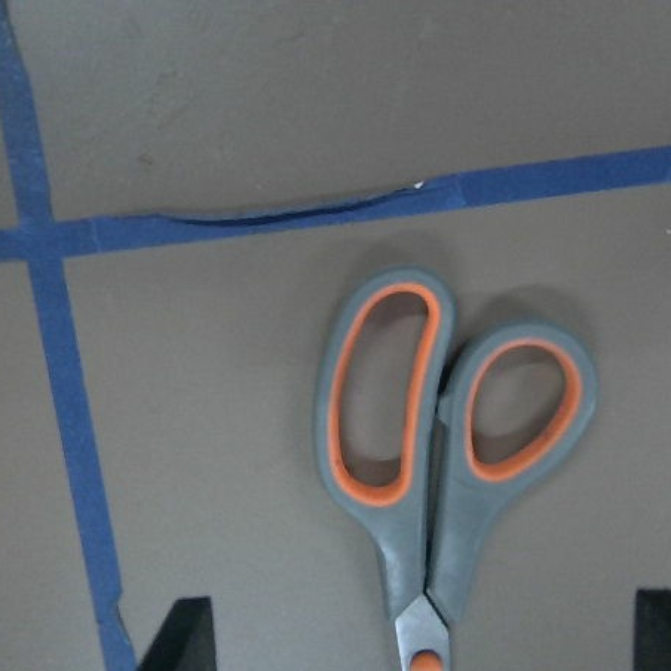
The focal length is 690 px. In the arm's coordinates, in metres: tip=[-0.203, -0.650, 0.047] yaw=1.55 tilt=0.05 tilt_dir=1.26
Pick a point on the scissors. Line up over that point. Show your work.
Scissors: pixel (426, 564)
Going straight down, the gripper lands at: (405, 544)
Error right in the picture ≈ 0.007 m
Error up in the picture ≈ -0.008 m
Picture right, in the arm's axes = (cos(yaw), sin(yaw)) = (cos(1.55), sin(1.55)) = (0.021, 1.000)
Picture up, in the arm's axes = (-sin(yaw), cos(yaw)) = (-1.000, 0.021)
Move = error right * picture right + error up * picture up = 0.007 * (0.021, 1.000) + (-0.008) * (-1.000, 0.021) = (0.008, 0.007) m
Target = tip + move = (-0.203, -0.650) + (0.008, 0.007) = (-0.195, -0.643) m
Distance to move = sqrt(0.008^2 + 0.007^2) = 0.011 m
Lined up already (within 0.02 m)? 0.011 < 0.02, so yes
